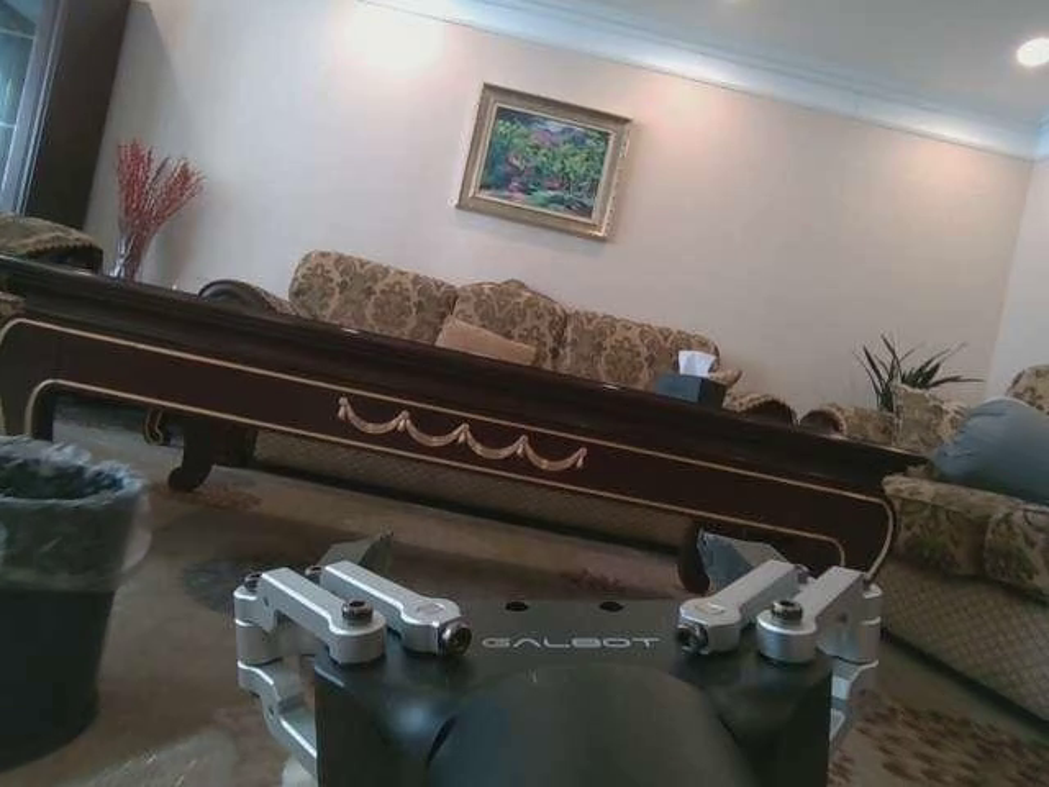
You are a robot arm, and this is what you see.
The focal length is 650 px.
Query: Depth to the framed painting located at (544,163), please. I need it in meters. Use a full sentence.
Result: From where the picture was taken, the framed painting located at (544,163) is about 3.356 m away.
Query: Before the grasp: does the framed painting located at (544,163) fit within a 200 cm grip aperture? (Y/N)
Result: Y
